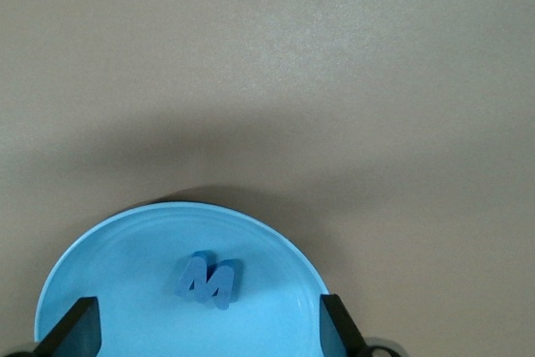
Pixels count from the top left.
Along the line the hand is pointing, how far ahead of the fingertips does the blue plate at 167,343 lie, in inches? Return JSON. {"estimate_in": 3.6}
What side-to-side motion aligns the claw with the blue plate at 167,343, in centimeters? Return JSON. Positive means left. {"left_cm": 3.6}
